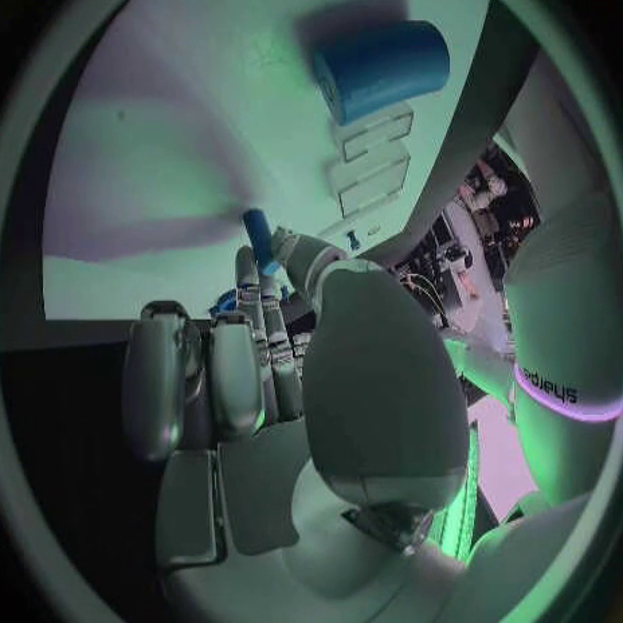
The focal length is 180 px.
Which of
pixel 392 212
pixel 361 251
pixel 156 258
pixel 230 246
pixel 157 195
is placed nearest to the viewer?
pixel 157 195

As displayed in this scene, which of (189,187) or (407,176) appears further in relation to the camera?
(407,176)

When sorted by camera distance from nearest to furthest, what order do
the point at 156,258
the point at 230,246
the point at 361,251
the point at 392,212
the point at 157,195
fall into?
the point at 157,195, the point at 156,258, the point at 230,246, the point at 392,212, the point at 361,251

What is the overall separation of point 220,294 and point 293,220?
143 mm

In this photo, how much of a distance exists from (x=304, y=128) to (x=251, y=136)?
0.032 m

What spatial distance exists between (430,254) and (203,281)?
0.759 metres

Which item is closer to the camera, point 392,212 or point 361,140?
point 361,140

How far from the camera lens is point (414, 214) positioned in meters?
0.283

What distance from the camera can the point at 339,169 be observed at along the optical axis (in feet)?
0.409

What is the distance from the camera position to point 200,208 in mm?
108

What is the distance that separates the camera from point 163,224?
0.325ft

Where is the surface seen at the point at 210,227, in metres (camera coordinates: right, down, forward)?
(-0.083, -0.055, 0.129)

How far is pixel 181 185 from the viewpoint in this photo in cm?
8.5

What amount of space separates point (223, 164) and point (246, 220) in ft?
0.129

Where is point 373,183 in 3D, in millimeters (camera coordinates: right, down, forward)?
(54, -88, 136)

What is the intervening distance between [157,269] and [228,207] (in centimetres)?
8.6

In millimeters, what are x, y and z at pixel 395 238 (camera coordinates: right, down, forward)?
(190, -133, 375)

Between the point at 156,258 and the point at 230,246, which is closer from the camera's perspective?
the point at 156,258

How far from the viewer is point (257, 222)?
12.0cm

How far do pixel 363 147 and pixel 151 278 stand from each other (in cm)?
20.7

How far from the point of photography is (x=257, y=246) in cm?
11.9

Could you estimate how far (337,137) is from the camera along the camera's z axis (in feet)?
0.331

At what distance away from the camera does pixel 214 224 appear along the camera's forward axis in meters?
0.129
